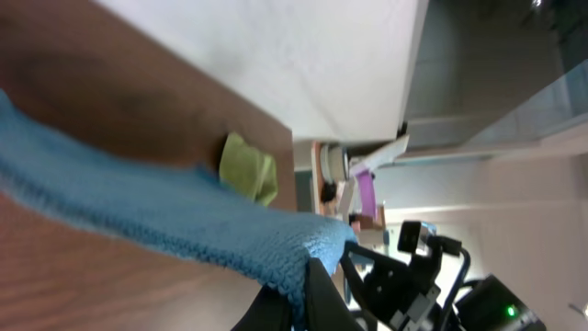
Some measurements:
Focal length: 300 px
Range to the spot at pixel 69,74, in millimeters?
Around 290 mm.
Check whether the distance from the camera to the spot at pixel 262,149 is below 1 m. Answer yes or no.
Yes.
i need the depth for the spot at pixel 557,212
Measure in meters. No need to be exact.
It's roughly 2.84 m from the lens.
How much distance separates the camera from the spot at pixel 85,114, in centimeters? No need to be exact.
It's 30 cm away.
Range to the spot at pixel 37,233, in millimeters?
That's 251 mm.
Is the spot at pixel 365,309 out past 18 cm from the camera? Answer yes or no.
Yes.
